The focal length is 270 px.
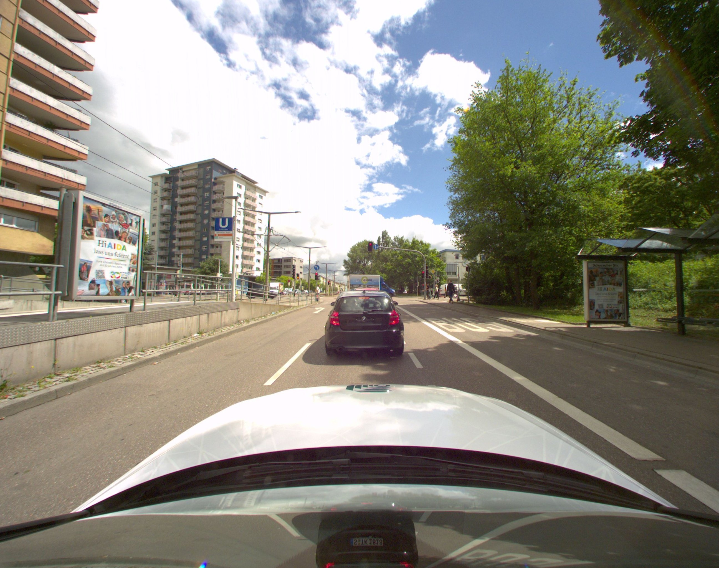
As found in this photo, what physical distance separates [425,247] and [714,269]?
45.0m

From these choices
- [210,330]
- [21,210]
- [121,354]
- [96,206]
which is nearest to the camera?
[96,206]

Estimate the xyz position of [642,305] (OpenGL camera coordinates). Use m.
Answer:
(12.75, -1.05, -12.35)

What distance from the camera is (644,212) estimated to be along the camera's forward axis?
74.2 feet

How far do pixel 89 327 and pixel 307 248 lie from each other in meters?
49.6

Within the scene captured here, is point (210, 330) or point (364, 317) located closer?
point (364, 317)

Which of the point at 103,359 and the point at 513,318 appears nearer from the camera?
the point at 103,359

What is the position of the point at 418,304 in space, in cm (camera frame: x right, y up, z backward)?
(448, -180, -2239)

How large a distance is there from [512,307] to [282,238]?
2279 cm

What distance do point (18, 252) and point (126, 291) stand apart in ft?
89.9

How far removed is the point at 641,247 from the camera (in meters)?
7.53

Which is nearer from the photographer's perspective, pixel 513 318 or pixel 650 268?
pixel 513 318

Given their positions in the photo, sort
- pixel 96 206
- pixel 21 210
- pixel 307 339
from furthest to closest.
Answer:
pixel 21 210, pixel 307 339, pixel 96 206

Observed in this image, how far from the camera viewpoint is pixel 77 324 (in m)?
4.55

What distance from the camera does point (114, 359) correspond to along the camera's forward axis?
5166mm

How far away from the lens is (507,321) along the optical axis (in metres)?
10.5

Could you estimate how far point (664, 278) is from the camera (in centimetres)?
1293

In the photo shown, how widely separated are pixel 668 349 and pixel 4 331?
11436mm

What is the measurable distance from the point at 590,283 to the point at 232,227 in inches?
506

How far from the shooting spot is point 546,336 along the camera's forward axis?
26.4 feet

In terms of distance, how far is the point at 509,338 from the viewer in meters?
7.54

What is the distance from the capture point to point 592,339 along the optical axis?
260 inches

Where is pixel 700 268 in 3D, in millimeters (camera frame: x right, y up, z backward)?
(14878, 605, -11909)
